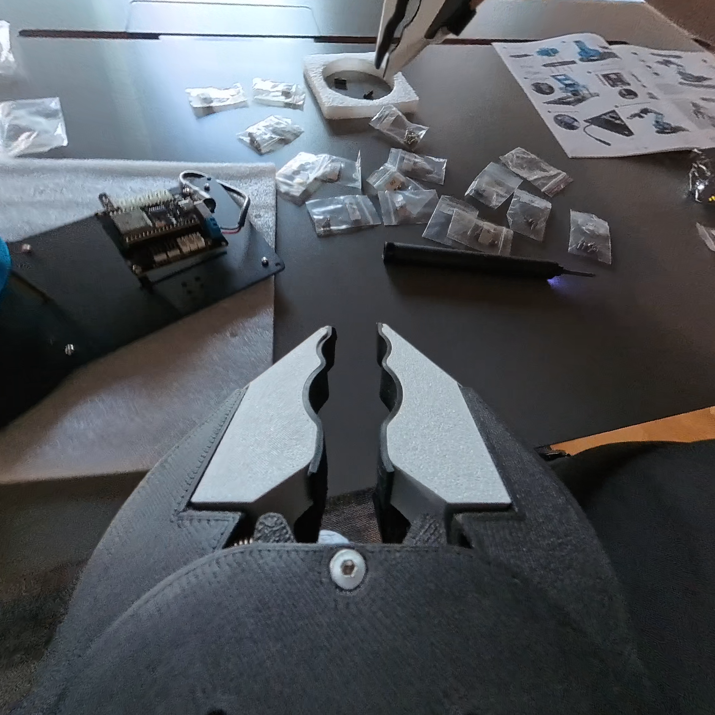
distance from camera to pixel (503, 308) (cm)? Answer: 26.1 centimetres.
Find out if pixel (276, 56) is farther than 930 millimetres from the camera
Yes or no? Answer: No.
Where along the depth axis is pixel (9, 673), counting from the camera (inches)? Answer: 33.7 inches.
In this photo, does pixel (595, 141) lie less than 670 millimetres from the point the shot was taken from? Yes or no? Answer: Yes.
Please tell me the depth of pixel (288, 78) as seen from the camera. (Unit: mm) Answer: 385 millimetres.
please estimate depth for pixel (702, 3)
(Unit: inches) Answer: 9.8 inches.
